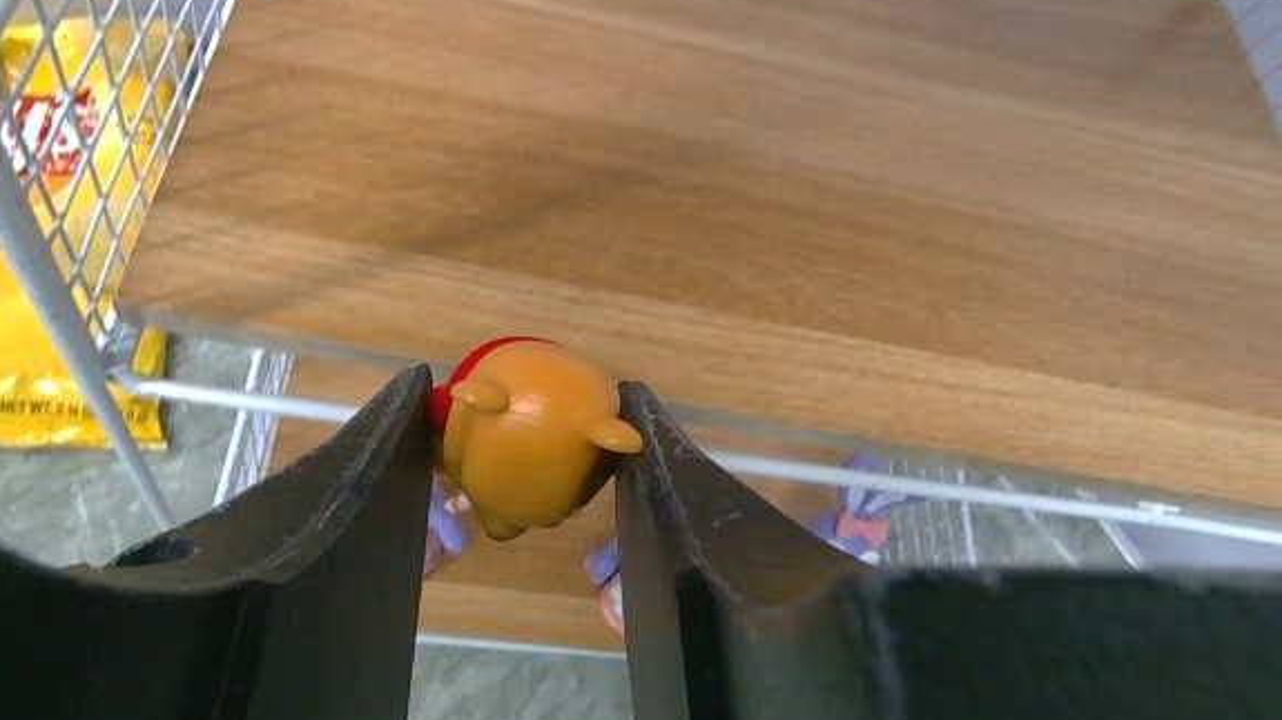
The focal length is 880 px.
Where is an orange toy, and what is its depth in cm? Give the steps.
Pixel: (527, 411)
Opposite edges: (478, 347), (581, 506)
Apparent size = sqrt((581 - 478)^2 + (506 - 347)^2) = 189 px
Actual size: about 2.8 cm
Depth = focal length * actual size / apparent size = 880 * 2.8 / 189 = 13.0 cm
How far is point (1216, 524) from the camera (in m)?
0.195
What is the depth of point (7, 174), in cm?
10.6
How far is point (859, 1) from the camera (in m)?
0.242
